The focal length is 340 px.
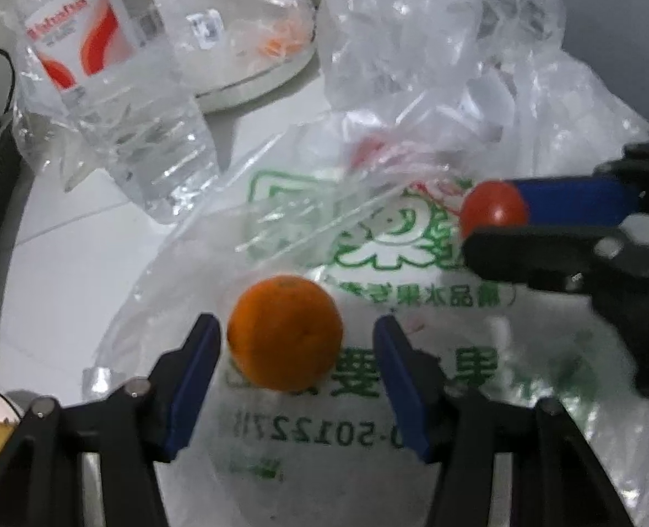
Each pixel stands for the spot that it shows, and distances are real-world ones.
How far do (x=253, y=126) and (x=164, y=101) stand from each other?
10.9cm

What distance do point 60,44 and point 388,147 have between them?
15.8cm

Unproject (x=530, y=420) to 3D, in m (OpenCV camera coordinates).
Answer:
(0.055, 0.042, 0.070)

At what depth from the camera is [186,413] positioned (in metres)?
0.078

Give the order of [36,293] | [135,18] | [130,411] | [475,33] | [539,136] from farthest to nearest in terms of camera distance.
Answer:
[36,293] → [539,136] → [475,33] → [135,18] → [130,411]

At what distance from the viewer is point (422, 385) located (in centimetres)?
8.3

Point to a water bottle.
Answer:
[104,65]

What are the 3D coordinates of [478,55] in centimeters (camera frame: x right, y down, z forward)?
(8.2, -10.3, 13.6)

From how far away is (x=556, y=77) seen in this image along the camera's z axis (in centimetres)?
13.9

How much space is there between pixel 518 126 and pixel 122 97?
197 mm

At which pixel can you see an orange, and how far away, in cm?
(285,332), 11.1 cm

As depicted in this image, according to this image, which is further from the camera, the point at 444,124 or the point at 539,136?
the point at 539,136

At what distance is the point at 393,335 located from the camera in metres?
0.108

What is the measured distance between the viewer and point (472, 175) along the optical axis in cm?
15.1

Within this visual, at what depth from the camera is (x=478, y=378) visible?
0.126 metres

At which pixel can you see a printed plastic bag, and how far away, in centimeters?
(352, 434), 12.3 centimeters

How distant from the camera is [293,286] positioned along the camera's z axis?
120 mm

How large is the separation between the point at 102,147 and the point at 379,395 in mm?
185

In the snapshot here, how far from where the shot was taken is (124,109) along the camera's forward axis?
0.435ft

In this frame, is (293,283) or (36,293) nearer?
(293,283)
